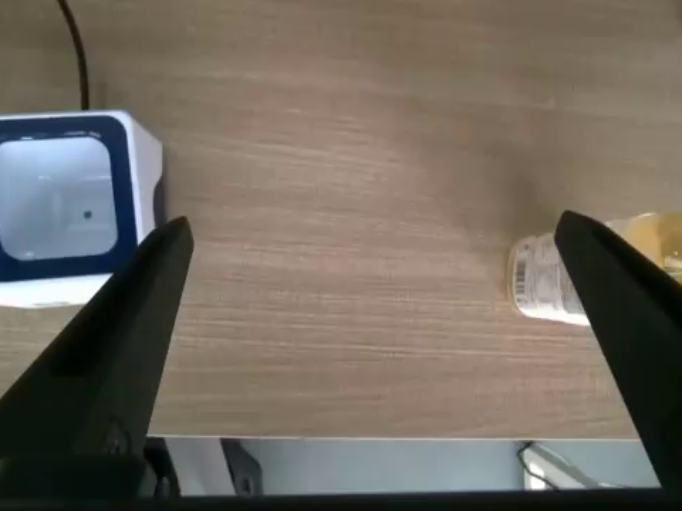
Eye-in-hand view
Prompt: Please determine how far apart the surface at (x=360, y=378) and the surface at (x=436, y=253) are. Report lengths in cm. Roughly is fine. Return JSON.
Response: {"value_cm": 10}

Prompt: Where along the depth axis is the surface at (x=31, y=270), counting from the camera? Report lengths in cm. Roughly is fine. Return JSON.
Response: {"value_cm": 25}

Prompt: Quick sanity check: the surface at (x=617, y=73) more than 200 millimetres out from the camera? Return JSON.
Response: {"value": true}

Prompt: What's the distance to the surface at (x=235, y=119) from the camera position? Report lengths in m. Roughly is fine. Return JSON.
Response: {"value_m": 0.33}

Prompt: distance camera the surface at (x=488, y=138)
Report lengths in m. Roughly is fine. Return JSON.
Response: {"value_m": 0.35}

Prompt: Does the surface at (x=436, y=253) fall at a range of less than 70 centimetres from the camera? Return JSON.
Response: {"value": true}

